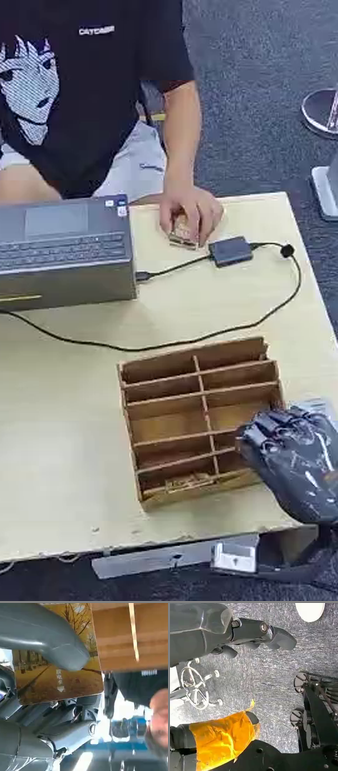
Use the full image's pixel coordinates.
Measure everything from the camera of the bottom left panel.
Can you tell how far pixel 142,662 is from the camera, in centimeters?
I'd estimate 23.7 centimeters.
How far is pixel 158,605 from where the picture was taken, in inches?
7.3 inches from the camera.
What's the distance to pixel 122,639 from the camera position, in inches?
Close to 7.8 inches.
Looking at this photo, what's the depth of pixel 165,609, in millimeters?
Around 184 millimeters.
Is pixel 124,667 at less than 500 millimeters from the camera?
Yes.
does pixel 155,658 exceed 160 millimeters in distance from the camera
Yes.
